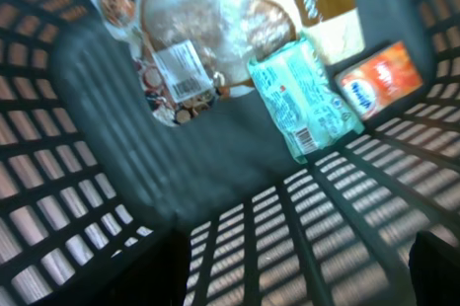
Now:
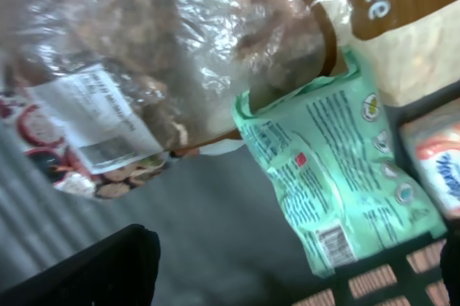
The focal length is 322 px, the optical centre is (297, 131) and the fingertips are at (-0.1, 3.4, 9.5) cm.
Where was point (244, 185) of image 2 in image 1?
[252, 114]
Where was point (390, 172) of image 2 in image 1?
[327, 90]
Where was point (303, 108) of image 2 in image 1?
[282, 58]
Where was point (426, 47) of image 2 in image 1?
[340, 32]
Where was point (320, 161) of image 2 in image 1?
[292, 89]
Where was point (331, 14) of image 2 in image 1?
[291, 16]
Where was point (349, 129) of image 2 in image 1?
[305, 69]
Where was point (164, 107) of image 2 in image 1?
[214, 65]
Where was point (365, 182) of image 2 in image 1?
[316, 97]
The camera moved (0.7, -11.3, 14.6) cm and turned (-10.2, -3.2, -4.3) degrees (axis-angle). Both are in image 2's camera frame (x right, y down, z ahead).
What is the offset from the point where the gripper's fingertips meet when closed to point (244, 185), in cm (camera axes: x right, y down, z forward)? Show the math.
Match in image 1: (252, 114)
Lens distortion: small
Without the rotation = (252, 114) rotated by (10.2, 3.2, 4.3) degrees = (273, 53)
Parallax in y = 53 - 185 = -132 px
Pixels from centre = 53 - 131 = -78 px
Depth = (focal length * move down - pixels from centre * move ahead) / parallax = (322 * (-11.3) - (-78) * 14.6) / (-132) = (-3638.6 - (-1138.8)) / (-132) = -2499.8 / (-132) = 18.9 cm
Right of the camera = (x - centre x) * depth / focal length = (244 - 297) * 18.9 / 322 = -3.1 cm
Down from the camera = (y - centre y) * depth / focal length = (185 - 131) * 18.9 / 322 = 3.2 cm
From the fingertips = (right, down, depth) - fingertips = (-3.1, 3.2, 18.9) - (-0.1, 3.4, 9.5) = (-3.0, -0.2, 9.4) cm
Between the fingers? no
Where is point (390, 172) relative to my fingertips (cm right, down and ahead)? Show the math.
Match in image 1: (327, 90)
Lens distortion: small
Without the rotation = (327, 90) rotated by (10.2, 3.2, 4.3) degrees = (352, 32)
Parallax in y = 32 - 172 = -140 px
Pixels from centre = 32 - 131 = -99 px
Depth = (focal length * move down - pixels from centre * move ahead) / parallax = (322 * (-11.3) - (-99) * 14.6) / (-140) = (-3638.6 - (-1445.4)) / (-140) = -2193.2 / (-140) = 15.7 cm
Right of the camera = (x - centre x) * depth / focal length = (390 - 297) * 15.7 / 322 = 4.5 cm
Down from the camera = (y - centre y) * depth / focal length = (172 - 131) * 15.7 / 322 = 2.0 cm
From the fingertips = (right, down, depth) - fingertips = (4.5, 2.0, 15.7) - (-0.1, 3.4, 9.5) = (4.6, -1.4, 6.2) cm
Between the fingers? no
